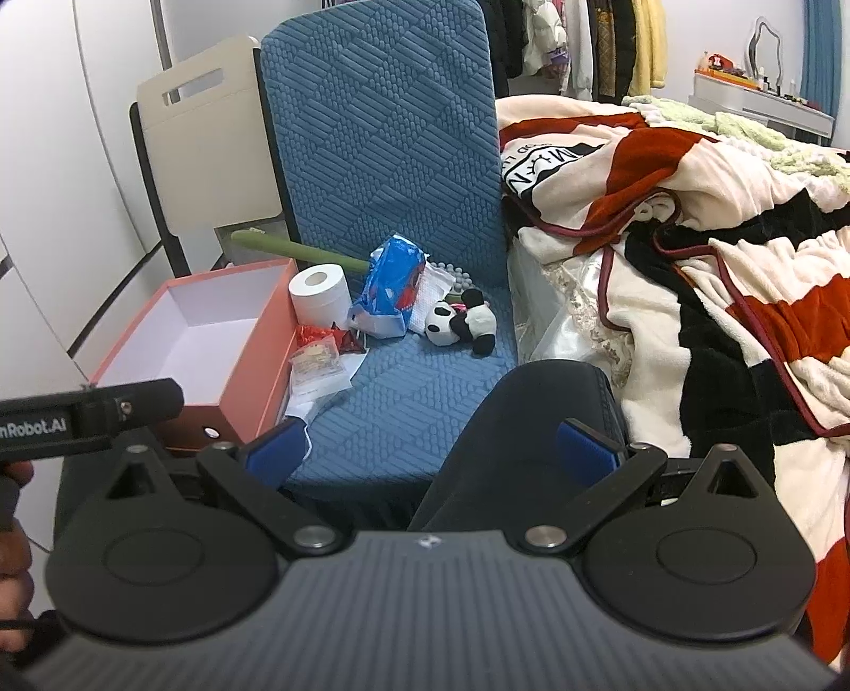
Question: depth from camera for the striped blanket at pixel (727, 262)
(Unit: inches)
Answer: 13.1 inches

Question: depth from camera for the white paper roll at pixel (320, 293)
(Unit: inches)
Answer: 22.6 inches

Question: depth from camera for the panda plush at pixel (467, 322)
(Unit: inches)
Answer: 22.6 inches

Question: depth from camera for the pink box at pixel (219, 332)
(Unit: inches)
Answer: 27.2 inches

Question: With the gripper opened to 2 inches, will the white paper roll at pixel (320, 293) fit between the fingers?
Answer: no

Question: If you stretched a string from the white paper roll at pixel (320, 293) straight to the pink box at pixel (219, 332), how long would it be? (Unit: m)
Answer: 0.290 metres

